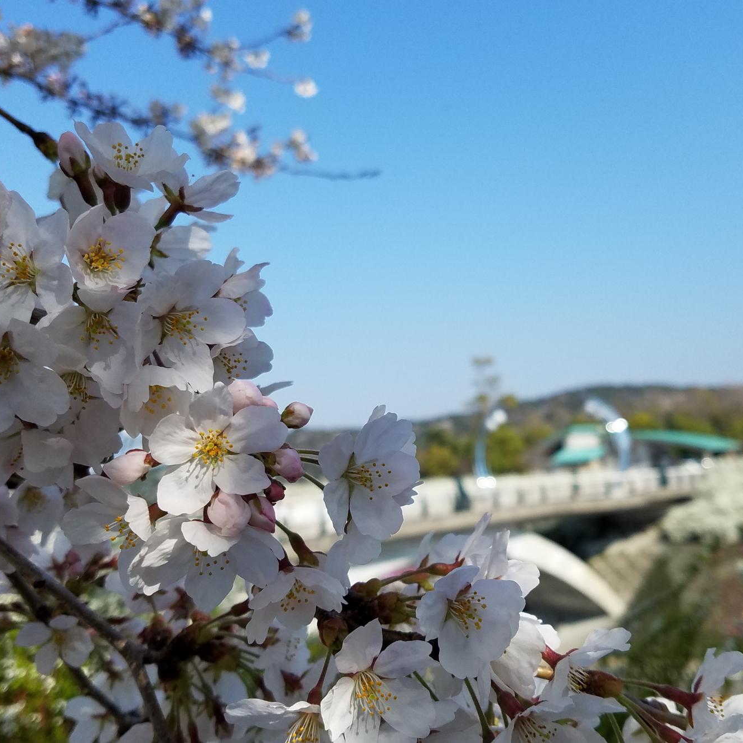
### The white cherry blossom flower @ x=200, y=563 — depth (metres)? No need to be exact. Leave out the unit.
0.22

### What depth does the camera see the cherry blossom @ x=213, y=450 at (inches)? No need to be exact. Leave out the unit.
8

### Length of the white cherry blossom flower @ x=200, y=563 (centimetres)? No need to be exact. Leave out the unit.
4

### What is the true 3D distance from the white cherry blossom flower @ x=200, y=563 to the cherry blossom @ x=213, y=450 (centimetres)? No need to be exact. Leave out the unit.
3

